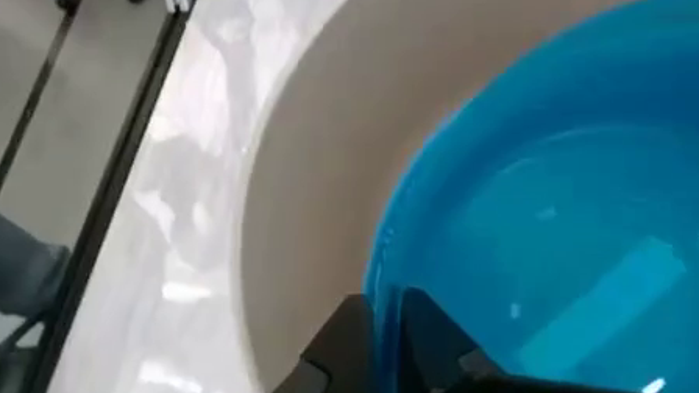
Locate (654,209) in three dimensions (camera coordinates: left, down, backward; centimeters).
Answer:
(-8.2, 0.4, -14.4)

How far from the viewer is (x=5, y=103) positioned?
6.320ft

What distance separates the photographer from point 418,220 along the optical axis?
13.6 cm

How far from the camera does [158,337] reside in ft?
0.866

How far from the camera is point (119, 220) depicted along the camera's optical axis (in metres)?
0.308

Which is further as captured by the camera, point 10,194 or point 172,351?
point 10,194

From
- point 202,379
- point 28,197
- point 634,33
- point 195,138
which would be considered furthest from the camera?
point 28,197

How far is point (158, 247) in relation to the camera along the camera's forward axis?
289 mm

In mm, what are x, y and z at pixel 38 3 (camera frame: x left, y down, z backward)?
(1368, -849, -2136)

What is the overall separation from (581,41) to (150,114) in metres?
0.284

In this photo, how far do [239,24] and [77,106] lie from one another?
1.685 meters

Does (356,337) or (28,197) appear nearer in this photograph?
(356,337)

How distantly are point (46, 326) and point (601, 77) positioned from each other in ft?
1.026

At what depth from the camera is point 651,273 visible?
5.62 inches

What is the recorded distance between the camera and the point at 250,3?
346mm

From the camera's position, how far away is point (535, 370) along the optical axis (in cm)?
14.0

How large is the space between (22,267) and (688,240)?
861 millimetres

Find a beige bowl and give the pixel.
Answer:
[314,153]
